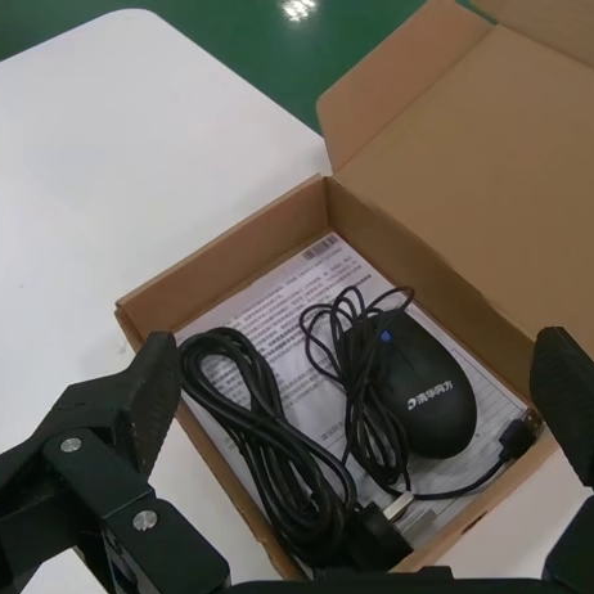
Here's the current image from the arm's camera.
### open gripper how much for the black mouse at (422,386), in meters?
0.051 m.

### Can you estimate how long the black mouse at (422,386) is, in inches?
3.9 in.

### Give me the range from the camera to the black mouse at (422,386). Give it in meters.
0.317 m.

